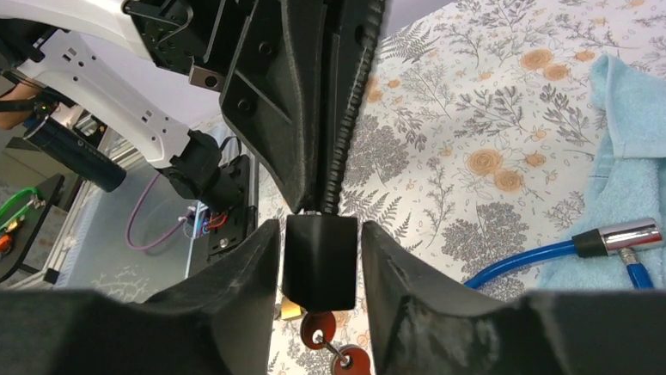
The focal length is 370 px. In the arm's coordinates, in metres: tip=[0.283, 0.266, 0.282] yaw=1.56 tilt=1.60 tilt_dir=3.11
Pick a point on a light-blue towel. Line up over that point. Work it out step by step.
Light-blue towel: pixel (634, 190)
Going straight down, the gripper lands at: (321, 227)
Offset right in the image ≈ 0.187 m
Offset up in the image ≈ 0.123 m
Image right, in the arm's axes = (cos(yaw), sin(yaw)) = (cos(1.56), sin(1.56)) = (0.011, 1.000)
Image up, in the arm's axes = (-sin(yaw), cos(yaw)) = (-1.000, 0.011)
Move = offset right × image right + offset up × image up = 0.187 × (0.011, 1.000) + 0.123 × (-1.000, 0.011) = (-0.121, 0.188) m
Target = tip + move = (0.283, 0.266) + (-0.121, 0.188) = (0.162, 0.454) m
Length of the move = √((-0.121)² + 0.188²) = 0.224 m
Lined up before the move (within 0.02 m)? 0.224 ≥ 0.02, so no
